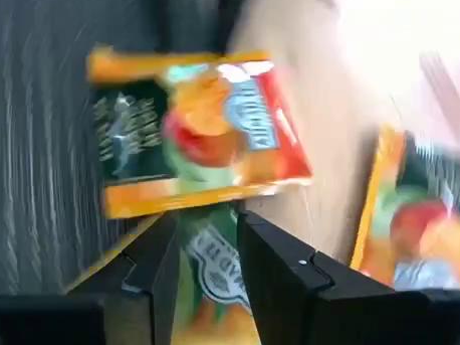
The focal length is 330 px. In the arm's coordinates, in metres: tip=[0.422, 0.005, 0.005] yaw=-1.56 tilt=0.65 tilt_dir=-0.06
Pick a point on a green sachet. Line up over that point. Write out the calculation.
Green sachet: pixel (216, 270)
Spot straight below the gripper: (212, 228)
Offset right in the picture: about 0.002 m
Offset up in the picture: about -0.014 m
Picture right, in the arm's axes = (cos(yaw), sin(yaw)) = (cos(-1.56), sin(-1.56)) = (0.011, -1.000)
Picture up, in the arm's axes = (-sin(yaw), cos(yaw)) = (1.000, 0.011)
Move = offset right * picture right + offset up * picture up = 0.002 * (0.011, -1.000) + (-0.014) * (1.000, 0.011) = (-0.014, -0.002) m
New position = tip + move = (0.422, 0.005) + (-0.014, -0.002) = (0.408, 0.003) m
Length of the move = sqrt((-0.014)^2 + (-0.002)^2) = 0.014 m
Already lined up (within 0.02 m)? 0.014 < 0.02, so yes
